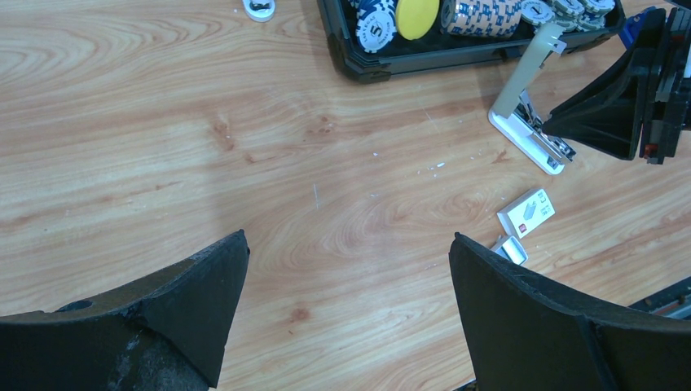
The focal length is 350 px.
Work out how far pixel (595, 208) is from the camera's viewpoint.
405 mm or so.
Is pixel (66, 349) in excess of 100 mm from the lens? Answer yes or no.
no
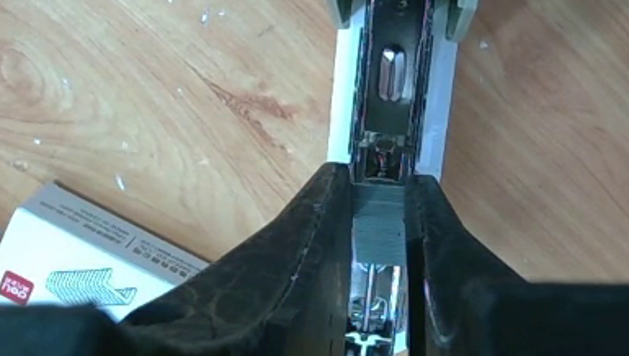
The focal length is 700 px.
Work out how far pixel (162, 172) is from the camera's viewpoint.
201 mm or so.
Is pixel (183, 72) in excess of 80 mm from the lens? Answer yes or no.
yes
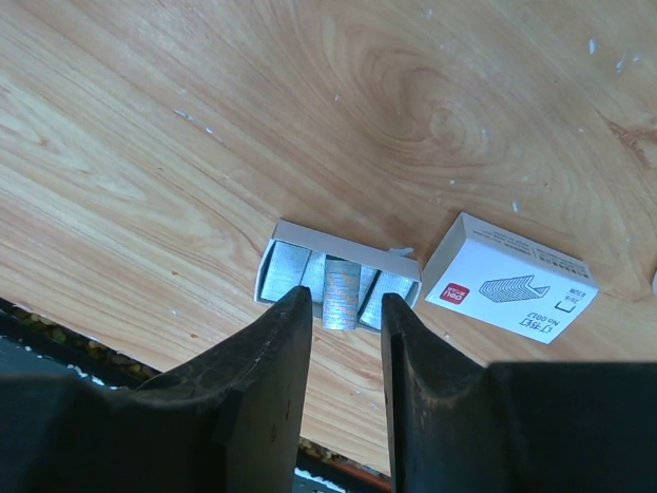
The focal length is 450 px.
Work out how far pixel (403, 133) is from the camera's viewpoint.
143 mm or so.
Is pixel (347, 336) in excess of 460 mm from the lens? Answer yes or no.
no
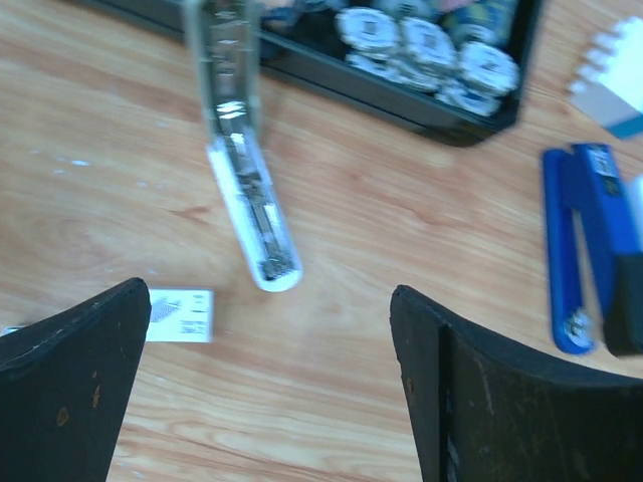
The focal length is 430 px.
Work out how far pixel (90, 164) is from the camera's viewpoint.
252 mm or so.
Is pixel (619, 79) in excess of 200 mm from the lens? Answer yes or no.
yes
